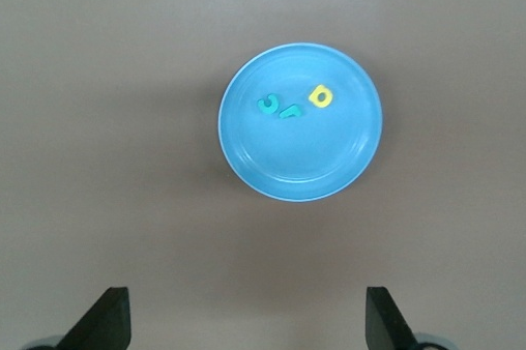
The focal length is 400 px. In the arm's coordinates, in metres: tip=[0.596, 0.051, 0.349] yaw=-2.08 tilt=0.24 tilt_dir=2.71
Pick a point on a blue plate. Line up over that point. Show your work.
Blue plate: pixel (299, 114)
Where the gripper would land: (259, 105)
Error right in the picture ≈ 0.048 m
Error up in the picture ≈ -0.011 m
Picture right, in the arm's axes = (cos(yaw), sin(yaw)) = (cos(-2.08), sin(-2.08)) = (-0.487, -0.873)
Picture up, in the arm's axes = (-sin(yaw), cos(yaw)) = (0.873, -0.487)
Move = error right · picture right + error up · picture up = 0.048 · (-0.487, -0.873) + (-0.011) · (0.873, -0.487) = (-0.033, -0.037) m
Target = tip + move = (0.596, 0.051) + (-0.033, -0.037) = (0.563, 0.014) m
Length of the move = √((-0.033)² + (-0.037)²) = 0.050 m
Already lined up (within 0.02 m)? 0.050 ≥ 0.02, so no
